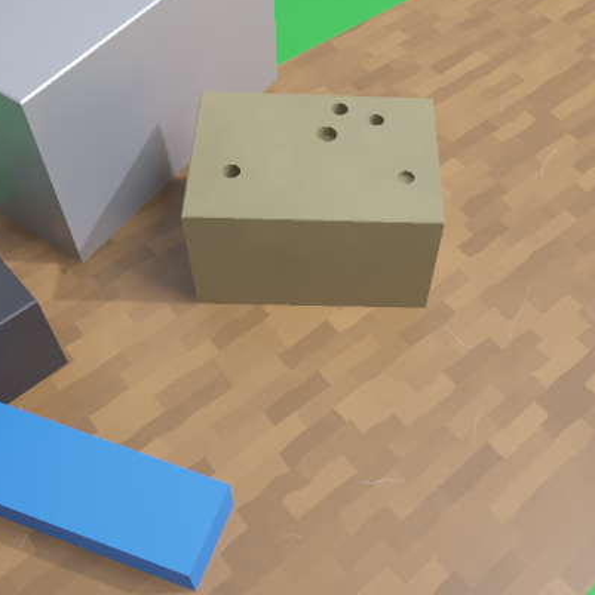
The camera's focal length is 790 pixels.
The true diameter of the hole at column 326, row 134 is 1 centimeter.
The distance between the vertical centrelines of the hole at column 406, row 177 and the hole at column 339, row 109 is 5 centimeters.
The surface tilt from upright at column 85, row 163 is 0°.
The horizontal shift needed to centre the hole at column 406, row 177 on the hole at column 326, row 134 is 4 centimeters.
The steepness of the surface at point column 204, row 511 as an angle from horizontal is 0°.
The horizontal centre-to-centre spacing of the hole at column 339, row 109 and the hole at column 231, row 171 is 6 centimeters.
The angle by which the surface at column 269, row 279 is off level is 90°.
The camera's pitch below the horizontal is 57°.
